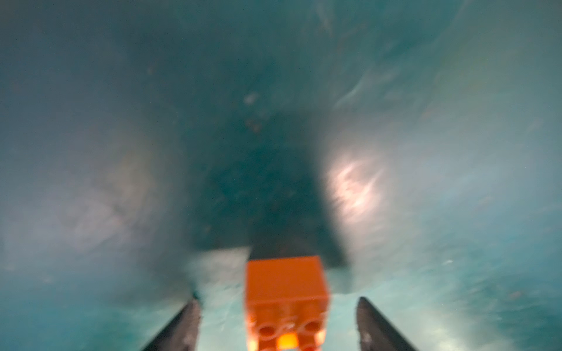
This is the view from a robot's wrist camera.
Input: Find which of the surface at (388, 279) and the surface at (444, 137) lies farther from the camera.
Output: The surface at (388, 279) is the farther one.
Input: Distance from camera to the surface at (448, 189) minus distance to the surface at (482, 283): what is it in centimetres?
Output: Close to -3.2 centimeters.
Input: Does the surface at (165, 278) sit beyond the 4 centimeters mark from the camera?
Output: yes
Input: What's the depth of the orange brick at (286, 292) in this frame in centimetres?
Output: The orange brick at (286, 292) sits about 7.2 centimeters away.
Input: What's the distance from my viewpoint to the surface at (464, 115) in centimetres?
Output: Close to 6.2 centimeters.
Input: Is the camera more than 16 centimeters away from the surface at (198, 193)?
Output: no
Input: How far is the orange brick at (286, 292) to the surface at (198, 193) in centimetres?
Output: 4.6 centimeters or so.
